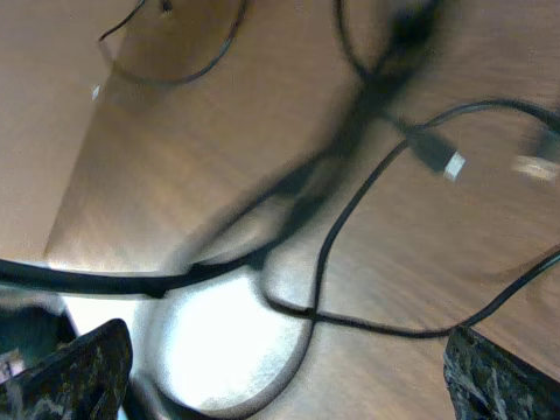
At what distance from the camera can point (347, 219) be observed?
13.96 inches

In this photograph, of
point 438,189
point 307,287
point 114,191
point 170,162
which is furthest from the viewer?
point 114,191

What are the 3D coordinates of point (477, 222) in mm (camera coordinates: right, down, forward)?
(149, 9, 279)

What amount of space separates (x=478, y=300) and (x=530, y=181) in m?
0.092

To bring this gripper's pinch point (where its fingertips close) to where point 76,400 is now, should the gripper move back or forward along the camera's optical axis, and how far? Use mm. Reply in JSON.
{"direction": "back", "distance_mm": 24}

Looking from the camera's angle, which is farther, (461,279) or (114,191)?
(114,191)

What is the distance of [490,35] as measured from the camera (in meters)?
0.294

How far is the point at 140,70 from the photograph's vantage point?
690mm

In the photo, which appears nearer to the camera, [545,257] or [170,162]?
[545,257]

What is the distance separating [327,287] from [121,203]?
43.7cm

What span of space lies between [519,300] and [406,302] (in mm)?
81

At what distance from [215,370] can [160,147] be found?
34.4 centimetres

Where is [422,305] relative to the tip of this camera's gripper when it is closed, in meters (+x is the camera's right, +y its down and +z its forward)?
(0.111, 0.041, 0.202)

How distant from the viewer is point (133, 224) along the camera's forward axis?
61.6cm

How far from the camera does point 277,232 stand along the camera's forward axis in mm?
410

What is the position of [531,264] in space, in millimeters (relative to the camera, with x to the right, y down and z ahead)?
(172, 37, 253)

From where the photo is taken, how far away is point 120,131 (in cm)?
70.0

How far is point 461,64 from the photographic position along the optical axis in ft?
1.003

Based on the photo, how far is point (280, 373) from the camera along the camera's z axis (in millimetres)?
377

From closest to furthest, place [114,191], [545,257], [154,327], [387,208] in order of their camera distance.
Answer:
[545,257] → [387,208] → [154,327] → [114,191]

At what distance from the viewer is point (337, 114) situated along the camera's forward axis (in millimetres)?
381

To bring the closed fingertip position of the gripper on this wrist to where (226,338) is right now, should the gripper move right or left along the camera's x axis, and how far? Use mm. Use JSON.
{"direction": "left", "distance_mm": 63}

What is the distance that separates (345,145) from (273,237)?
0.125 m

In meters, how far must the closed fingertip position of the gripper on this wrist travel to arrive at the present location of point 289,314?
0.295

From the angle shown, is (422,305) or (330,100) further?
(330,100)

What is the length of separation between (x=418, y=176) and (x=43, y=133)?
73.4cm

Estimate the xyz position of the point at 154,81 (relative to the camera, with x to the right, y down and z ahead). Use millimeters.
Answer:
(-212, -219, 646)
